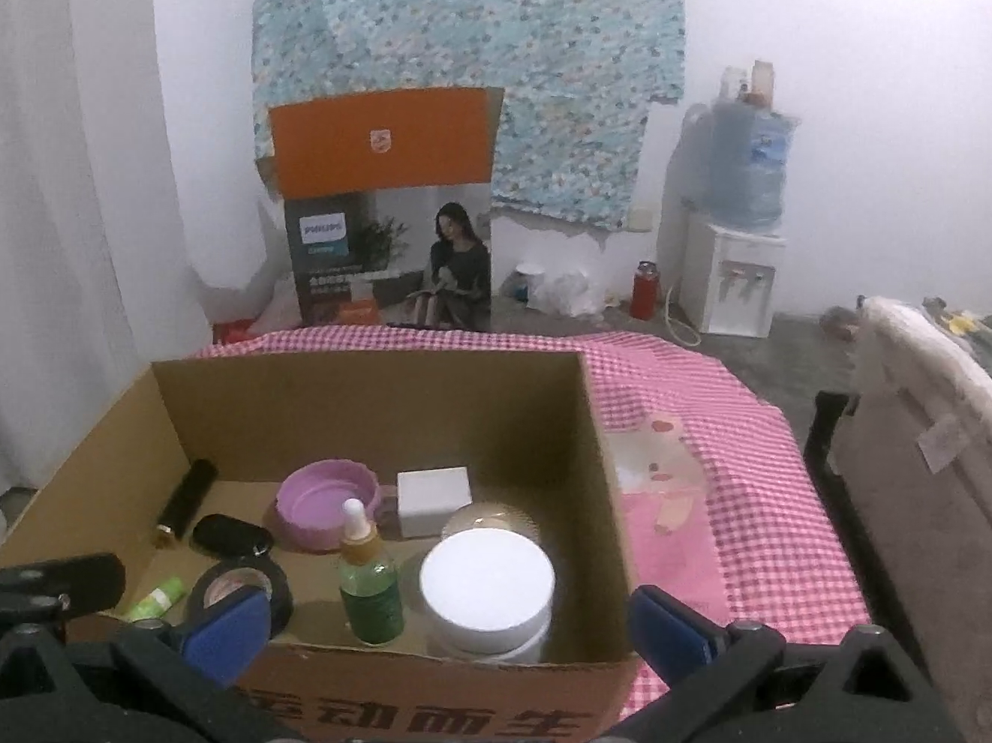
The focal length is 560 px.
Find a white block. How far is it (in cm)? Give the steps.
Position in the image: (434, 501)
Edge pixels: (396, 506), (471, 499)
Apparent size = √((471 - 396)² + (506 - 499)²) = 75 px
Actual size ≈ 4.7 cm
Depth = focal length × actual size / apparent size = 560 × 4.7 / 75 = 35.1 cm
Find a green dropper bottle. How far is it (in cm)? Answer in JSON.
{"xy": [369, 584], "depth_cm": 25.8}
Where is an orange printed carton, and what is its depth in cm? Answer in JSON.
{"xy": [379, 223], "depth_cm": 107.1}
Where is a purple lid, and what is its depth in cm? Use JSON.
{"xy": [326, 505], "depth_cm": 37.1}
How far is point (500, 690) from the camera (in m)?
0.181
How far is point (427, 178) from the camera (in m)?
1.013
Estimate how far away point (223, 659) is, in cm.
9.7
